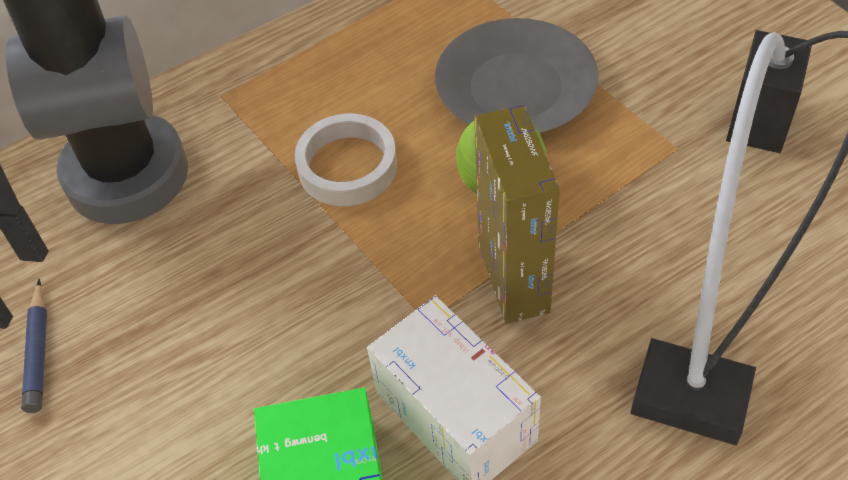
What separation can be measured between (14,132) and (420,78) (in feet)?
2.016

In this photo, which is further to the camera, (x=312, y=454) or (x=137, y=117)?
(x=137, y=117)

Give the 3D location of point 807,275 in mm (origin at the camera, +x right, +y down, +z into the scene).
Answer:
(333, 31, 890)

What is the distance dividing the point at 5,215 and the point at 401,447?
1.202ft

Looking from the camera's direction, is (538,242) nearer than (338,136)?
Yes

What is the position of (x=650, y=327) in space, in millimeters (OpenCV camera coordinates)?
(192, 74, 869)

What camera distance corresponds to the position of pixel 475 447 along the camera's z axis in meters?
0.732

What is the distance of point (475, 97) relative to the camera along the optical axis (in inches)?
40.53

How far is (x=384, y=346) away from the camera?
2.574 ft

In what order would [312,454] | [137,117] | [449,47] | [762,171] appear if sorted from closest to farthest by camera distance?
[312,454], [137,117], [762,171], [449,47]

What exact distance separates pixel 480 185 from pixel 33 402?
0.409 m

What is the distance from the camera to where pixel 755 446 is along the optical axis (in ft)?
2.629

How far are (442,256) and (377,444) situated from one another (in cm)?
18.8

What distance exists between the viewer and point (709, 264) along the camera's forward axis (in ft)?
2.597

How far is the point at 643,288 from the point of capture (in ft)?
2.928

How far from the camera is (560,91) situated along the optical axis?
102.7cm

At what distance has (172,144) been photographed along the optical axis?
0.977 metres

